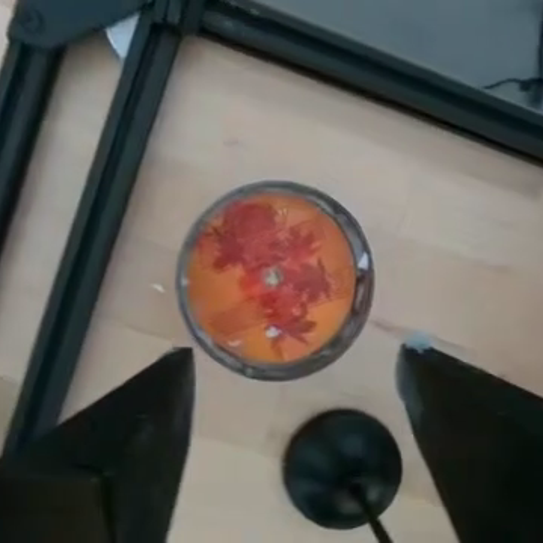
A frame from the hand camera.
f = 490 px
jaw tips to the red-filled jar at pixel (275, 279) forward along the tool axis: 10 cm
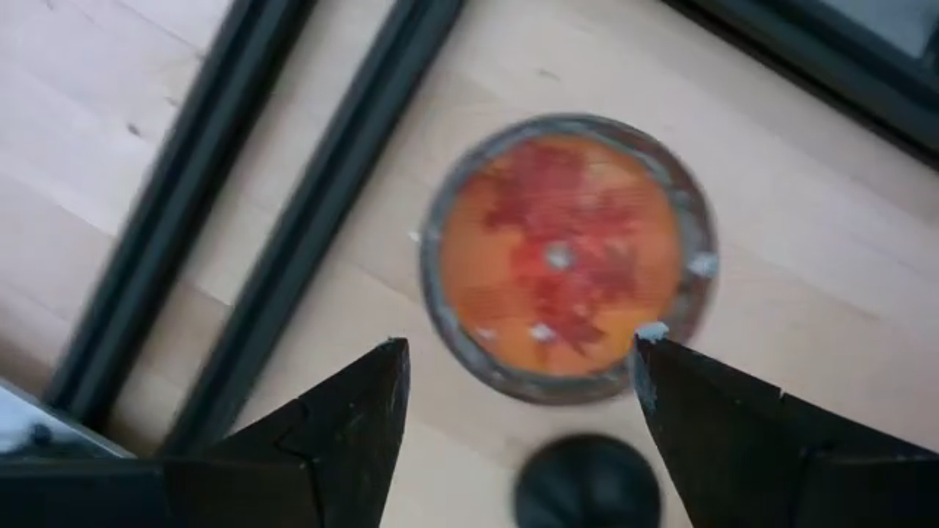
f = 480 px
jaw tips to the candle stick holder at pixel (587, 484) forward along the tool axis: 7 cm
